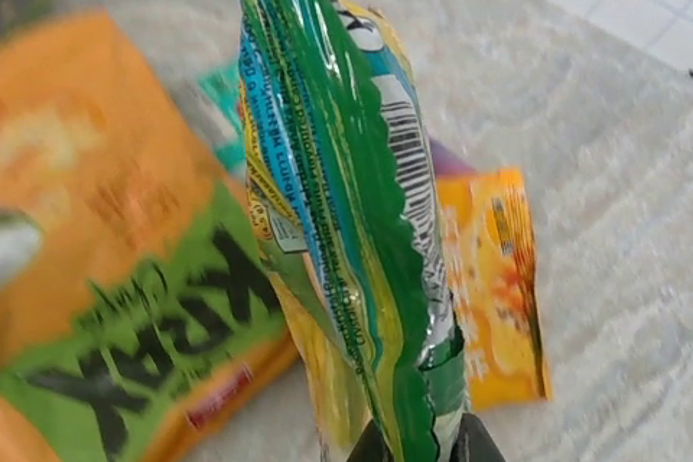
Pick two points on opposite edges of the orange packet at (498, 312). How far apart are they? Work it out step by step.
Real size ≈ 12.3 cm
Opposite edges: (479, 175), (511, 401)
Size in pixels = sqrt((511 - 479)^2 + (401 - 175)^2) = 228 px
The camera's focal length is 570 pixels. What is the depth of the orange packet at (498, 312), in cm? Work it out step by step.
Distance = focal length * real size / size in pixels = 570 * 12.3 / 228 = 30.8 cm
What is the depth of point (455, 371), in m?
0.079
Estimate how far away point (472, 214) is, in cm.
30.5
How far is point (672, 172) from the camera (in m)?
0.468
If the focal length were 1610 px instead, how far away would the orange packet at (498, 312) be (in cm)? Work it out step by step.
Distance = focal length * real size / size in pixels = 1610 * 12.3 / 228 = 86.9 cm
